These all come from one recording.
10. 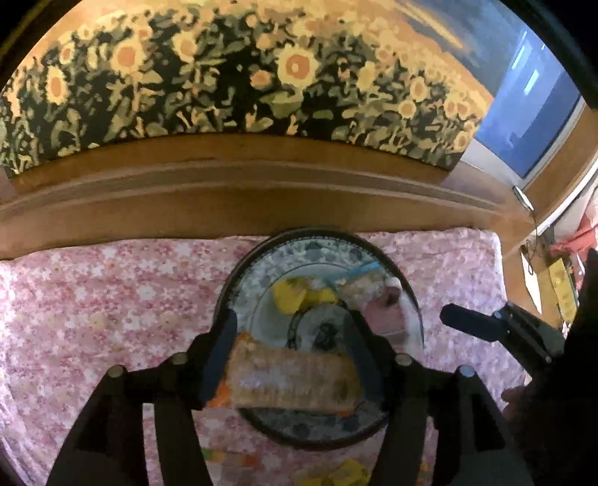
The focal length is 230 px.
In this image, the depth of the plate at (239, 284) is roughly 15.7 centimetres.
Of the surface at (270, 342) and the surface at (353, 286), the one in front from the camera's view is the surface at (270, 342).
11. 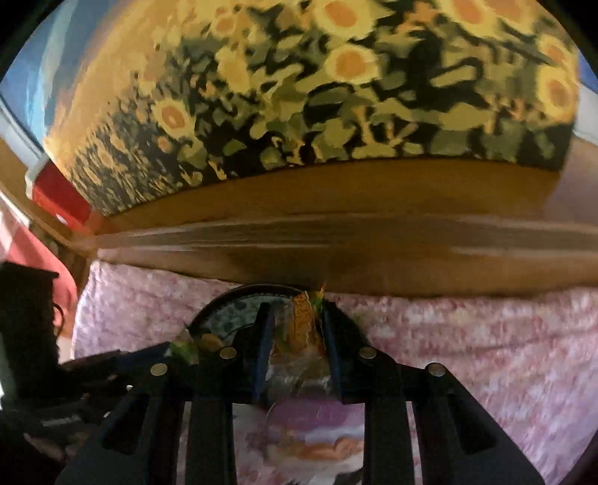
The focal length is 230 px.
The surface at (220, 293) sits 18.3 centimetres from the camera.
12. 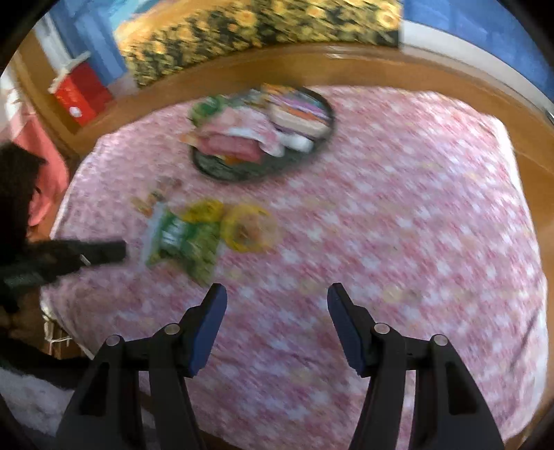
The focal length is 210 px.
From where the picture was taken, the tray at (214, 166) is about 22.1 centimetres away.
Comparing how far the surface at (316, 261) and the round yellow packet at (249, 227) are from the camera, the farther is the round yellow packet at (249, 227).
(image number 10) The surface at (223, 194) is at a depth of 13.9 centimetres.
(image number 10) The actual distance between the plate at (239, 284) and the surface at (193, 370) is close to 8.9 centimetres.
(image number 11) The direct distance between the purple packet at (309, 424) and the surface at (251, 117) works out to 16.9 centimetres.
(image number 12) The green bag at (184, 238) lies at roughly 15.9 centimetres from the camera.
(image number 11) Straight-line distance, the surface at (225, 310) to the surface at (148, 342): 13.5 centimetres.
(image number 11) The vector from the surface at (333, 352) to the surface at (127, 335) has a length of 28.8 centimetres.
